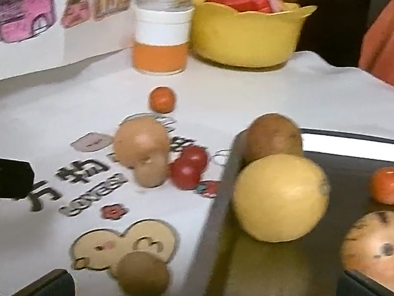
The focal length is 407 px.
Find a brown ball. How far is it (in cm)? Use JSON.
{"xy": [144, 275], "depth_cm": 20.9}
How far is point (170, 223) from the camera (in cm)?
27.9
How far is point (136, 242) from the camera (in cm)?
25.7
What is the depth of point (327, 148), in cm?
38.3
